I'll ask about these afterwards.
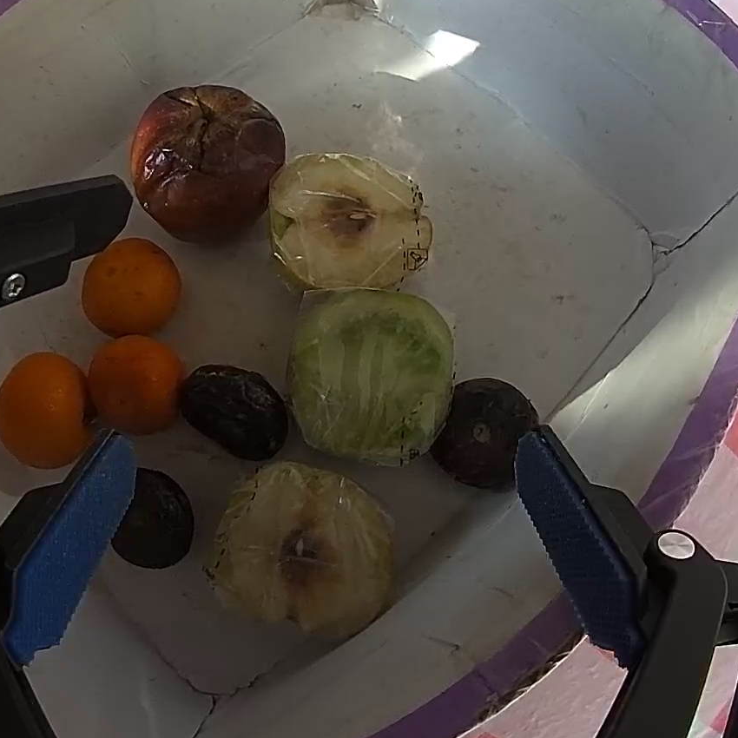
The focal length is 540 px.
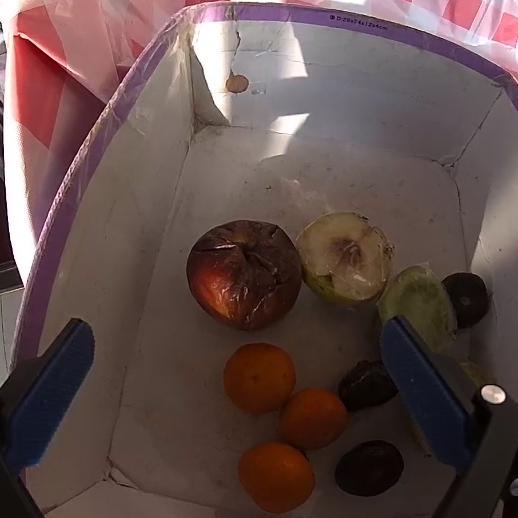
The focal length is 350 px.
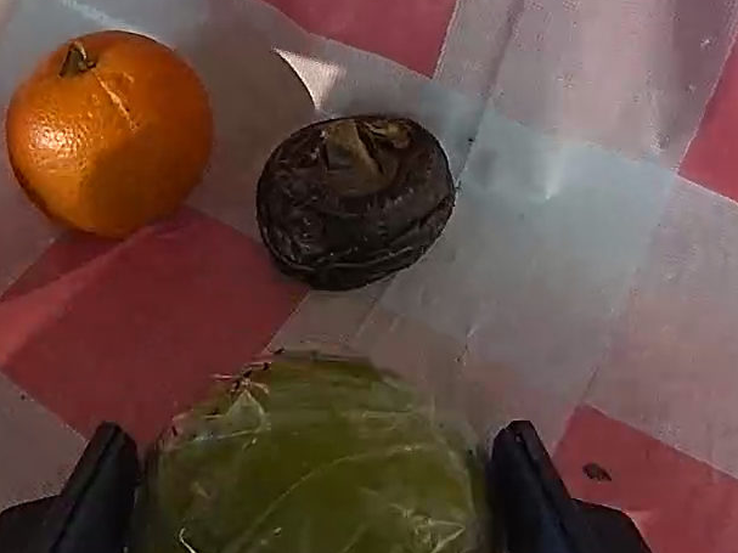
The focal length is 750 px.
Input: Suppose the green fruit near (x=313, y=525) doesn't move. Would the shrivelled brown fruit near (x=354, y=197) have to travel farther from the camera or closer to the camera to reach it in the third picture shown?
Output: closer
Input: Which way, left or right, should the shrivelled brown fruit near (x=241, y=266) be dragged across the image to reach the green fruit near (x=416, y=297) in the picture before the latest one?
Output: right
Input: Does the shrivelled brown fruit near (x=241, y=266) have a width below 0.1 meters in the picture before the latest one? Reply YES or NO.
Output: YES.
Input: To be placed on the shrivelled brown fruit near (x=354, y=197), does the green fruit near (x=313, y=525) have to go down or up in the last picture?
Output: up
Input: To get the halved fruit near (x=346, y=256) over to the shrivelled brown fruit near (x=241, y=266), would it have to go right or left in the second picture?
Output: left
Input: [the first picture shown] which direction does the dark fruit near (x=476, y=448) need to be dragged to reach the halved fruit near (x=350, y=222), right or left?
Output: left
